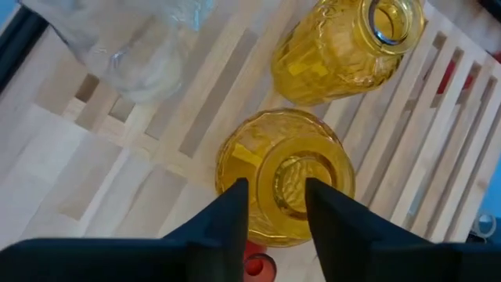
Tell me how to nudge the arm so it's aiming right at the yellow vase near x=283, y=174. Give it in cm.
Move 0.3 cm to the right and 0.6 cm up.
